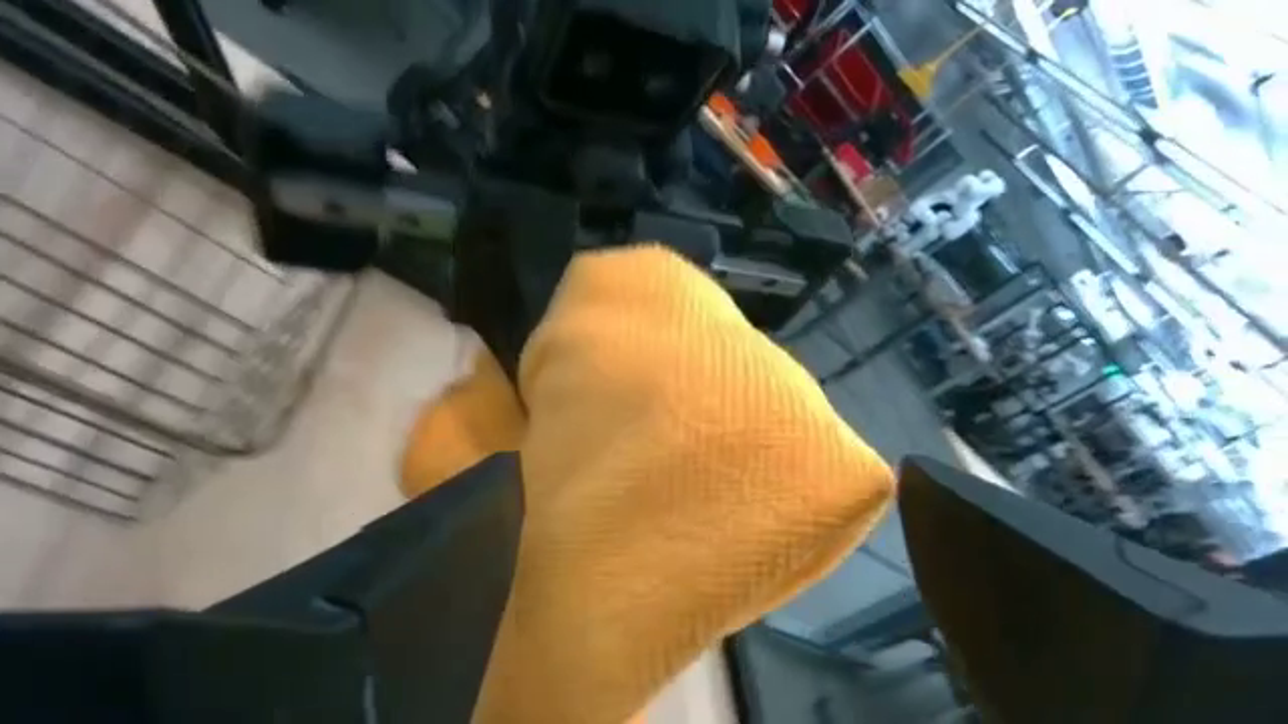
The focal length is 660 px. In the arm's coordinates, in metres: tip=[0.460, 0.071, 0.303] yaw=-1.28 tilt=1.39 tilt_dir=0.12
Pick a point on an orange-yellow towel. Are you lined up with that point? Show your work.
Orange-yellow towel: at (709, 489)
Where the gripper would land if lowered vertically: (712, 476)
Gap right in the picture ≈ -0.001 m
Gap up in the picture ≈ -0.003 m
Picture right, in the arm's axes = (cos(yaw), sin(yaw)) = (cos(-1.28), sin(-1.28)) = (0.287, -0.958)
Picture up, in the arm's axes = (-sin(yaw), cos(yaw)) = (0.958, 0.287)
Move = gap right × picture right + gap up × picture up = -0.001 × (0.287, -0.958) + (-0.003) × (0.958, 0.287) = (-0.003, 0.000) m
New position = tip + move = (0.460, 0.071) + (-0.003, 0.000) = (0.457, 0.071) m
Length of the move = √((-0.003)² + 0.000²) = 0.003 m
Lined up (within 0.02 m)? 0.003 < 0.02, so yes
